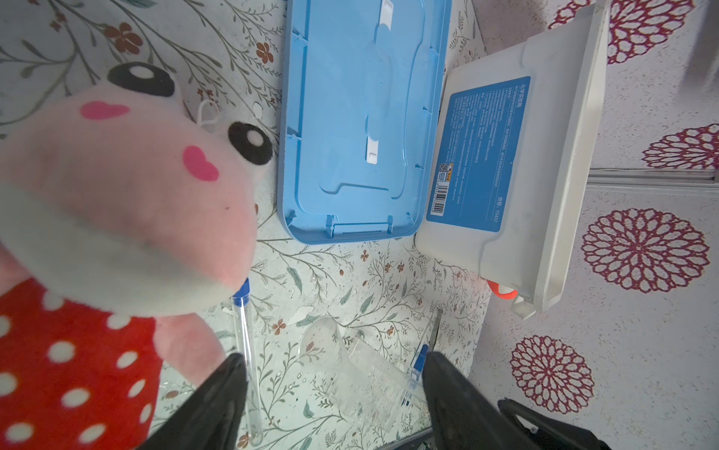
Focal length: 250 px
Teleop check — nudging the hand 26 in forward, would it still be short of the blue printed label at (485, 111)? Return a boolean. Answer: False
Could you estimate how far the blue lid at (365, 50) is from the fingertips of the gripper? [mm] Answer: 283 mm.
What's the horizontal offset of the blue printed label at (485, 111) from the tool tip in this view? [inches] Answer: 8 in to the right.
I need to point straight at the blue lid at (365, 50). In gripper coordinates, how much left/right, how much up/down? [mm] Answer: 33 mm to the right and 121 mm up.
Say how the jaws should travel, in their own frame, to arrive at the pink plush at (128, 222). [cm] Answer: 8 cm to the left, 5 cm up and 2 cm forward.
